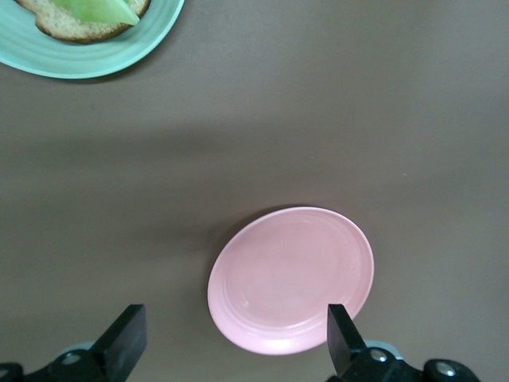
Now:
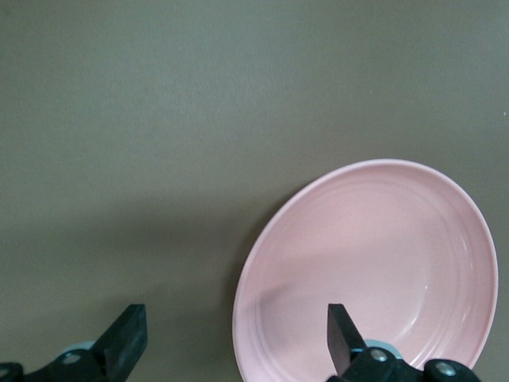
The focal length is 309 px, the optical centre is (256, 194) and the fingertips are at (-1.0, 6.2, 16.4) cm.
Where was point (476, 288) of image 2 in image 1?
[360, 282]
